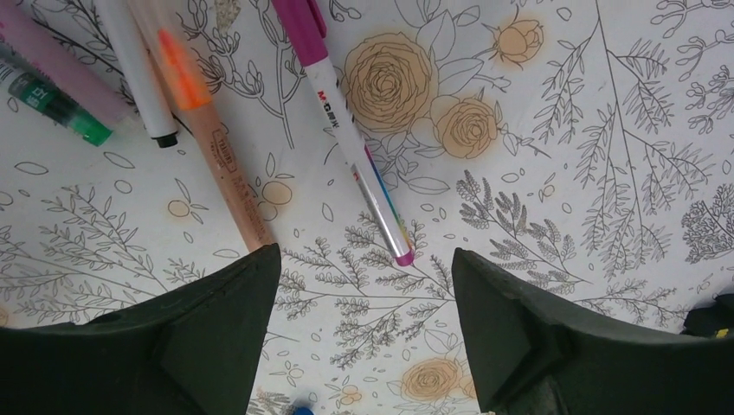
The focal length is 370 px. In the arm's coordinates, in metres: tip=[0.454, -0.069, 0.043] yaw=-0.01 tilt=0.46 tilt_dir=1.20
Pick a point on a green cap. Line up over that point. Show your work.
Green cap: pixel (85, 124)
Spot straight below the gripper: (353, 224)
Error right in the image ≈ -0.098 m
Error up in the image ≈ 0.052 m
Image right, in the arm's axes = (cos(yaw), sin(yaw)) = (cos(-0.01), sin(-0.01)) = (1.000, -0.010)
Image up, in the arm's axes = (-sin(yaw), cos(yaw)) = (0.010, 1.000)
Move = error right × image right + error up × image up = -0.098 × (1.000, -0.010) + 0.052 × (0.010, 1.000) = (-0.097, 0.053) m
Target = tip + move = (0.454, -0.069) + (-0.097, 0.053) = (0.357, -0.016) m
Distance to move = √((-0.097)² + 0.053²) = 0.111 m
Lined up before the move (within 0.02 m)? 0.111 ≥ 0.02, so no
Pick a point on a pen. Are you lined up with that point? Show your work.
Pen: pixel (246, 218)
Spot straight below the gripper: (353, 224)
Error right in the image ≈ -0.046 m
Error up in the image ≈ 0.013 m
Image right, in the arm's axes = (cos(yaw), sin(yaw)) = (cos(-0.01), sin(-0.01)) = (1.000, -0.010)
Image up, in the arm's axes = (-sin(yaw), cos(yaw)) = (0.010, 1.000)
Move = error right × image right + error up × image up = -0.046 × (1.000, -0.010) + 0.013 × (0.010, 1.000) = (-0.046, 0.013) m
Target = tip + move = (0.454, -0.069) + (-0.046, 0.013) = (0.408, -0.056) m
Distance to move = √((-0.046)² + 0.013²) = 0.048 m
Lined up (within 0.02 m)? 0.048 ≥ 0.02, so no
